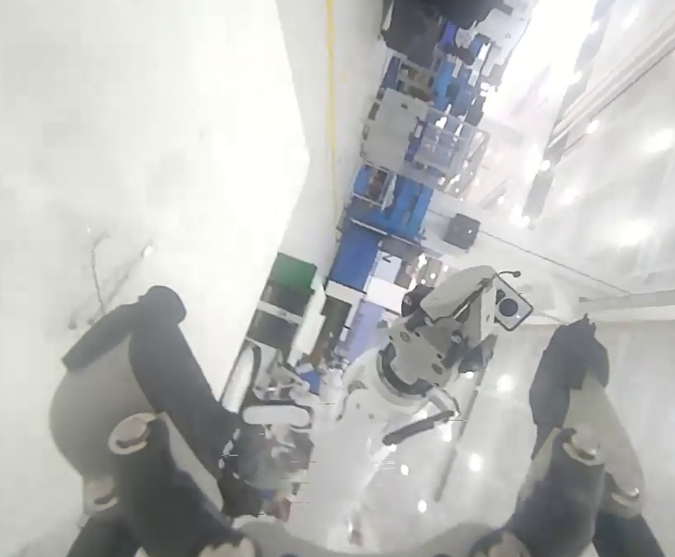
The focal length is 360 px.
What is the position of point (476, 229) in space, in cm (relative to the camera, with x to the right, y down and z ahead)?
(219.1, -72.4, 558.2)

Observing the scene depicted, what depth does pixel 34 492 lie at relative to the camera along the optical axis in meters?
0.331

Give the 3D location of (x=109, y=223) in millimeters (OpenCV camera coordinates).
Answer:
(-182, -41, 325)

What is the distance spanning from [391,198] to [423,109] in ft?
4.297

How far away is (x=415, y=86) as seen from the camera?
5.539 meters

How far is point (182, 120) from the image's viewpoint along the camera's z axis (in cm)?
37.3

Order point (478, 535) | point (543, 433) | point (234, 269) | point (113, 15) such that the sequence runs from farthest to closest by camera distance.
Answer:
point (234, 269) > point (113, 15) > point (543, 433) > point (478, 535)

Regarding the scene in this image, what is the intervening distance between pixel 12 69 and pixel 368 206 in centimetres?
601.5

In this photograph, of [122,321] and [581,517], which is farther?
[122,321]

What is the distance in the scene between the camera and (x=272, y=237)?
746mm

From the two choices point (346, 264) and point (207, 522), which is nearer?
point (207, 522)

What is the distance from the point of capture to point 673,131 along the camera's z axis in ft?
12.754

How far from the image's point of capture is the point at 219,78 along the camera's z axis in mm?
408

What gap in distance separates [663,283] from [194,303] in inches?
160.99

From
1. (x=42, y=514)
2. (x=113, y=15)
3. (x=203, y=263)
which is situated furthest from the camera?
(x=203, y=263)

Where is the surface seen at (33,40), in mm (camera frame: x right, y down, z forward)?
(-163, -127, 234)

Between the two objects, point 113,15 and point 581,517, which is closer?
point 581,517

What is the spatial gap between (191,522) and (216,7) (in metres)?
0.426

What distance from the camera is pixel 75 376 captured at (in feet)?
0.298

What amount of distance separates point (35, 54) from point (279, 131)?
39.3 cm

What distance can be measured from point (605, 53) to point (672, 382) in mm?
5530

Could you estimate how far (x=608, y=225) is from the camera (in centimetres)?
453.8

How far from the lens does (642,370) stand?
9.334 ft
